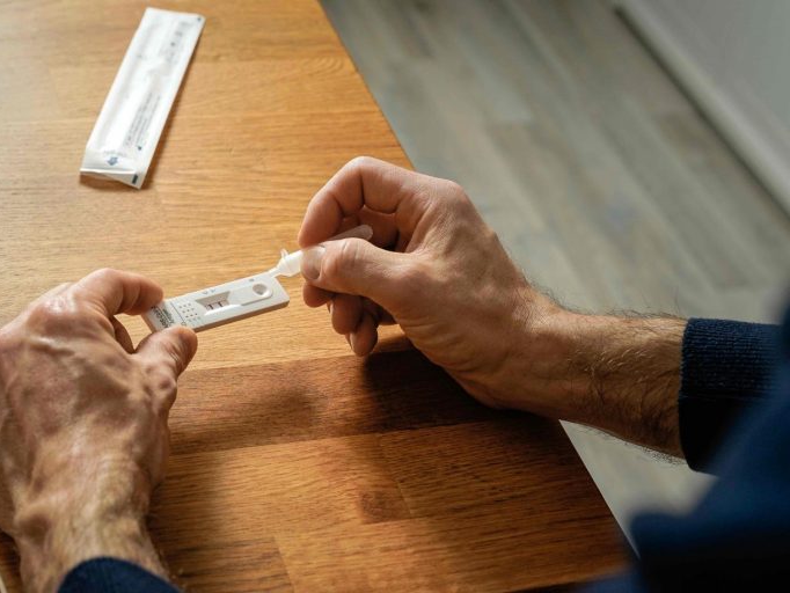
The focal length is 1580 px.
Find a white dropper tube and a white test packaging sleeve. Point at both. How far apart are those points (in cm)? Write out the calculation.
White dropper tube: at (297, 256), depth ≈ 79.4 cm
White test packaging sleeve: at (143, 96), depth ≈ 87.8 cm
Offset across the image ≈ 12.7 cm
Depth offset = 87.8 − 79.4 = 8.4 cm
Distance = √(offset across the image² + depth offset²) = √(12.7² + 8.4²) = 15.2 cm
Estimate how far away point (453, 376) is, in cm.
78.0
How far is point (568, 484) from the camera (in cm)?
74.9
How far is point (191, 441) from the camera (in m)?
0.729
